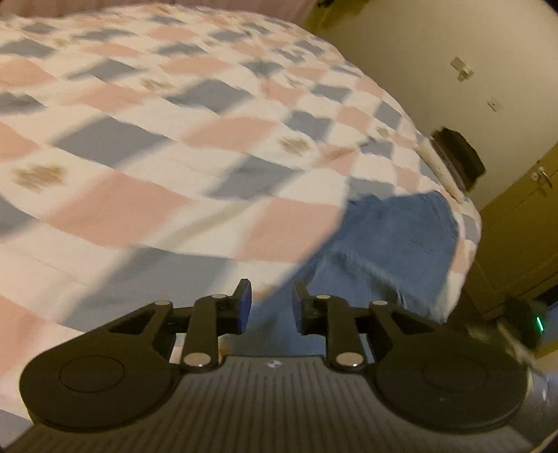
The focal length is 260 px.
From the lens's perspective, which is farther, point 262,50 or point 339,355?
point 262,50

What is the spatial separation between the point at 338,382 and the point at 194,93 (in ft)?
1.926

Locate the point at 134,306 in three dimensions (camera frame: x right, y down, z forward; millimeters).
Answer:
(-149, 90, 243)

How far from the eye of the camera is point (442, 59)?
133.1 cm

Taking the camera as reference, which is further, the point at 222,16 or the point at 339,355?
the point at 222,16

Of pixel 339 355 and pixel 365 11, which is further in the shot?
pixel 365 11

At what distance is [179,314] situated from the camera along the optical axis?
0.299 ft

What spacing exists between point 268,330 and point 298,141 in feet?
1.294

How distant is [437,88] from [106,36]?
2.028m

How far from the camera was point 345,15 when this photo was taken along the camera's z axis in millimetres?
1720

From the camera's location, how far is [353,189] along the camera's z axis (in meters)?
0.547

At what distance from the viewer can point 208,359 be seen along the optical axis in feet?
0.199

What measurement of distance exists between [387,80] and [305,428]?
7.518 ft

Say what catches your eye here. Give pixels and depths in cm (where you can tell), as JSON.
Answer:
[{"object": "pale wall", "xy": [436, 52], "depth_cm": 134.3}, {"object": "handle", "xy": [544, 176]}]

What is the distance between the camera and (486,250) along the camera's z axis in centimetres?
138.3

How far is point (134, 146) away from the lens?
366 mm

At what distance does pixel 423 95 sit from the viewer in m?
1.585

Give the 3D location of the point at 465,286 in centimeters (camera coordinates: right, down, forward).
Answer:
(148.4, 49.5, 157.8)
